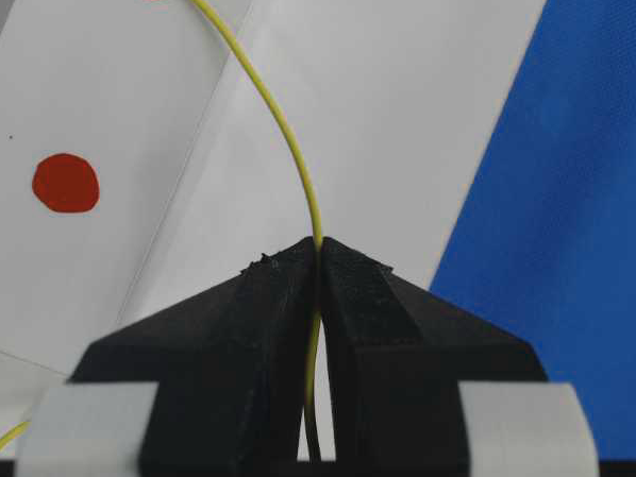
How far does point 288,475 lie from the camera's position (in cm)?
7.5

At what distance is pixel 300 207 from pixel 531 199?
0.083 m

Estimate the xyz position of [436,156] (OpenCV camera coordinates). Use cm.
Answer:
(3.7, -2.6, 21.3)

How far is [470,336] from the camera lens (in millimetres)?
83

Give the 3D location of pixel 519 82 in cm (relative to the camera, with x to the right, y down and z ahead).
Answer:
(6.7, -5.2, 22.6)

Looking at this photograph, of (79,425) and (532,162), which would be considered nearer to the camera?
(79,425)

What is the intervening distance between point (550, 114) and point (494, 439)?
0.187 metres

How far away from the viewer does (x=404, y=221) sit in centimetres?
21.4

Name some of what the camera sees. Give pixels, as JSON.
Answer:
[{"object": "wire", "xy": [290, 139]}]

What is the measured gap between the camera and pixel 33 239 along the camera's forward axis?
0.177 meters

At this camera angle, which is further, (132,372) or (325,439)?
(325,439)

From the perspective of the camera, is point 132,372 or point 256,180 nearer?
point 132,372

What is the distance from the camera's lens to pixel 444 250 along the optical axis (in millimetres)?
219

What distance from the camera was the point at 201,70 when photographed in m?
0.179

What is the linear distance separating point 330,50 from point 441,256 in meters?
0.078

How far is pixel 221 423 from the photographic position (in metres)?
0.066

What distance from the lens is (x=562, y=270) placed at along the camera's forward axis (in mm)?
239
